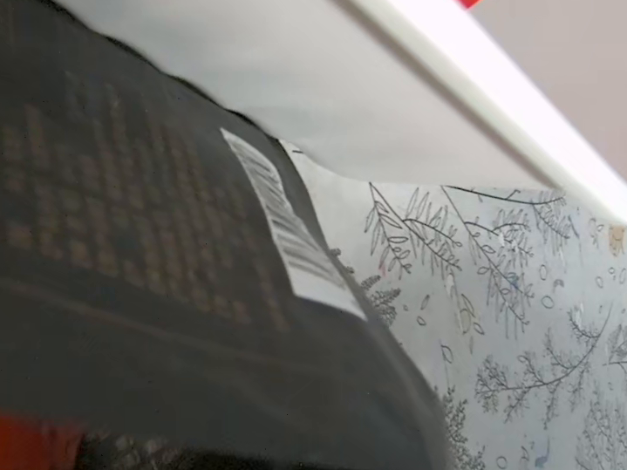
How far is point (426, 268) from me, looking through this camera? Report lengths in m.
0.195 m
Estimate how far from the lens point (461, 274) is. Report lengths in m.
0.211 m
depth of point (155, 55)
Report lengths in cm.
9.9 cm
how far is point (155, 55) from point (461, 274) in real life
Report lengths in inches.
5.5 in
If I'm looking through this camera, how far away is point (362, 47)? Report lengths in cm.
7.4 cm
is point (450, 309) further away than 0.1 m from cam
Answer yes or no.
yes
